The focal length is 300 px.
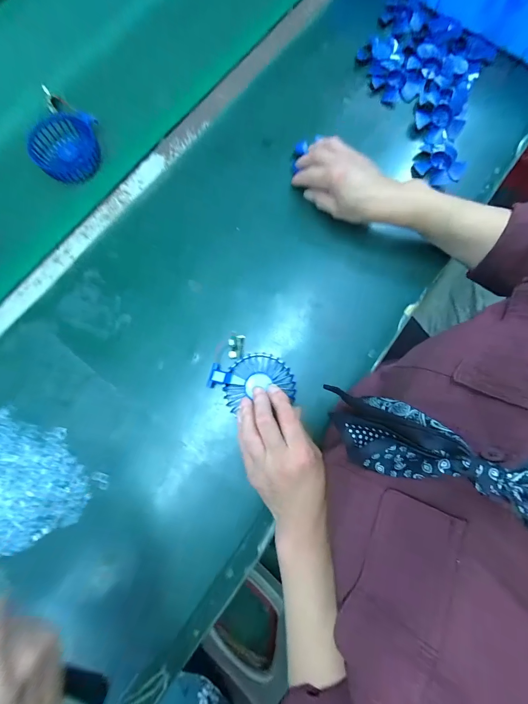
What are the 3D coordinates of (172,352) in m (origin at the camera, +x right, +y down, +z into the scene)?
(-0.116, 0.000, 0.381)

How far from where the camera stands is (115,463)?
1.152ft

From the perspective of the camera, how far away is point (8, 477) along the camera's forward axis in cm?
33.7

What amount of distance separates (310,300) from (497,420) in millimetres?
246

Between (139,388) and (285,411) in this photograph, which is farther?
(139,388)

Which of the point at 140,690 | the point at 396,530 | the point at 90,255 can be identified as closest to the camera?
the point at 396,530

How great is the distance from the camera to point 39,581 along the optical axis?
31.0cm

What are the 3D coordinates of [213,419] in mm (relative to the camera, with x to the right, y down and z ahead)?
(-61, 82, 362)

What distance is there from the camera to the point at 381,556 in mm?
200

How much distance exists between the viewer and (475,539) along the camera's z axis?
0.562ft

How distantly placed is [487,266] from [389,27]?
440 mm

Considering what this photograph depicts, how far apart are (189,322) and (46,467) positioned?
233 millimetres

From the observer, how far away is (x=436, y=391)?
0.789 ft

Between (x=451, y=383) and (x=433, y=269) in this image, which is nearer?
(x=451, y=383)

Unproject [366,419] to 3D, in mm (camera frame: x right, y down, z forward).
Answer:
(89, 59, 258)

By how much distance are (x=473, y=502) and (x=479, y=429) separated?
0.049 metres

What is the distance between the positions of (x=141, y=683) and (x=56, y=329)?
397 millimetres

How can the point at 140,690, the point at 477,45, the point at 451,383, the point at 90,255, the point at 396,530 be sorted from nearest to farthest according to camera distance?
1. the point at 396,530
2. the point at 451,383
3. the point at 140,690
4. the point at 90,255
5. the point at 477,45

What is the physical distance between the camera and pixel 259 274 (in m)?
0.408

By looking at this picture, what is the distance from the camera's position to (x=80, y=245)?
0.405 meters

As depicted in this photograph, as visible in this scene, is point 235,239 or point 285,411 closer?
point 285,411

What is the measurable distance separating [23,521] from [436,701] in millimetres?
395

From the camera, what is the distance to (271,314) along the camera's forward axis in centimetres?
39.3
